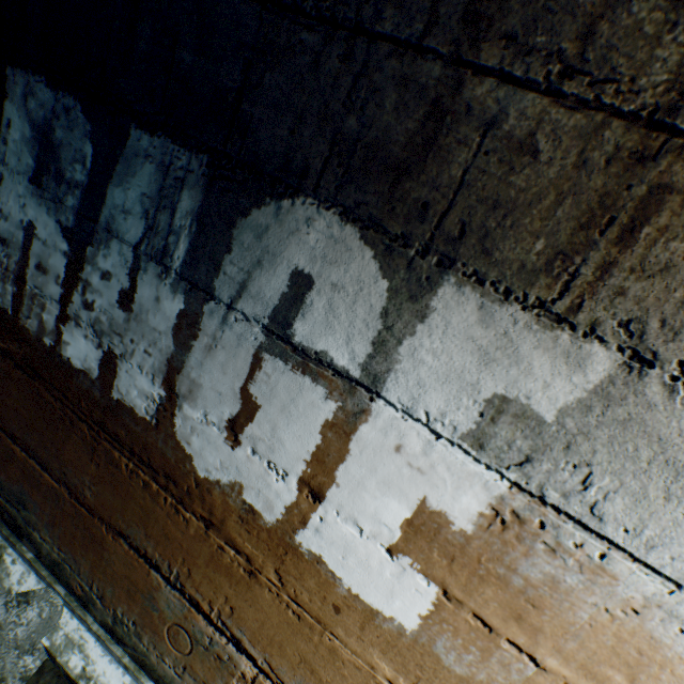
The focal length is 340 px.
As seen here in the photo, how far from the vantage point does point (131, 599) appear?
125 cm

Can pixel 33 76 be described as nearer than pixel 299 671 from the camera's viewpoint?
No

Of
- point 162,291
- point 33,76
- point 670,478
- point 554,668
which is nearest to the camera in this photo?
point 670,478

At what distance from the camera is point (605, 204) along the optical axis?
23.7 inches

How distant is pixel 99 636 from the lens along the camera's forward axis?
51.8 inches

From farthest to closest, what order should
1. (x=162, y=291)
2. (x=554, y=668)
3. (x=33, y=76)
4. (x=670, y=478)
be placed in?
(x=33, y=76) → (x=162, y=291) → (x=554, y=668) → (x=670, y=478)

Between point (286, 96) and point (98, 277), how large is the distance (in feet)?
2.62

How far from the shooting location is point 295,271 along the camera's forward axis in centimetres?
84

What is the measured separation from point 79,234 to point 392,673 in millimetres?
1563

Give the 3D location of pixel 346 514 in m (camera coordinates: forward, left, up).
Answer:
(0.88, -0.01, -0.44)

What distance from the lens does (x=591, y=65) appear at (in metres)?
0.57

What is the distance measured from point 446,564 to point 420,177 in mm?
870

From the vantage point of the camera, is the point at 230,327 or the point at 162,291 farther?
the point at 162,291

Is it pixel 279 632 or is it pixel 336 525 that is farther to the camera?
pixel 279 632

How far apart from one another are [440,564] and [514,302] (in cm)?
63

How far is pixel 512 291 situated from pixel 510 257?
7cm

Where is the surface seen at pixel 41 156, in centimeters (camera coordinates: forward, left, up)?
(111, 97, 60)

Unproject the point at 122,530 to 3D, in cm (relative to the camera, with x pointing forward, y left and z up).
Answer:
(121, 78, -67)

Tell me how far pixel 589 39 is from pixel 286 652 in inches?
62.6

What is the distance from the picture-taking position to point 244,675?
1.09 metres

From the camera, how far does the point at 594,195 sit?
604 millimetres

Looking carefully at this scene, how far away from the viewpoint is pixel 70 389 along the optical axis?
1.21m

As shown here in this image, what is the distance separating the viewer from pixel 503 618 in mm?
770
